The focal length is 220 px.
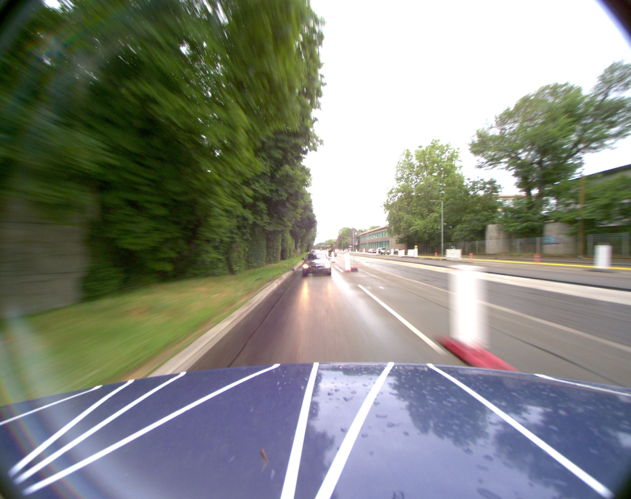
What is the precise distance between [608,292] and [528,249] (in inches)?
1182

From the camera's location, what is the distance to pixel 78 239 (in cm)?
696

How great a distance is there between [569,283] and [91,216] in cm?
1724

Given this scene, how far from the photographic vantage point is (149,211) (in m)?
7.21

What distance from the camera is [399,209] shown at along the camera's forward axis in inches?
2105

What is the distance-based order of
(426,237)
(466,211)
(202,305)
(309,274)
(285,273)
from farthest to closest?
(426,237) → (466,211) → (285,273) → (309,274) → (202,305)

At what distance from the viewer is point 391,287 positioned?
9.73 meters

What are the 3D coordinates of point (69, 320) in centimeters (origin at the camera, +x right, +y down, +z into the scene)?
(-549, 150, 491)

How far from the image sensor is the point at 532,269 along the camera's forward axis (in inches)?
563

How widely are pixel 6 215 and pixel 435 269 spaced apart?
67.9 feet

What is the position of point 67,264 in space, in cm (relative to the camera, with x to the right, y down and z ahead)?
(-771, 38, 686)

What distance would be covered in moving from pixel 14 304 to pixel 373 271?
16.4 metres

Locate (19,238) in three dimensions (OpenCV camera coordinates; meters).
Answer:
(-8.45, -0.37, 6.30)

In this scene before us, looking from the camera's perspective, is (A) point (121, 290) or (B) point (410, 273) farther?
(B) point (410, 273)

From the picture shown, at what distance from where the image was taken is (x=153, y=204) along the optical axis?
7271 millimetres

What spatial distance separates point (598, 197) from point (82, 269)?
126 ft

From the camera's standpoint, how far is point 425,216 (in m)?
56.3

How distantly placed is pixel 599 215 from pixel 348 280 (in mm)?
25747

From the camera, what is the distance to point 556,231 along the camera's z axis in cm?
2563

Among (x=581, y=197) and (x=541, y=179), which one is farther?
(x=541, y=179)

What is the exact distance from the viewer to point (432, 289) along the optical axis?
922 centimetres

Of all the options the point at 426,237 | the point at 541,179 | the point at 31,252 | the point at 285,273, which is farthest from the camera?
the point at 426,237

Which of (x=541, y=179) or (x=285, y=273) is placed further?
(x=541, y=179)
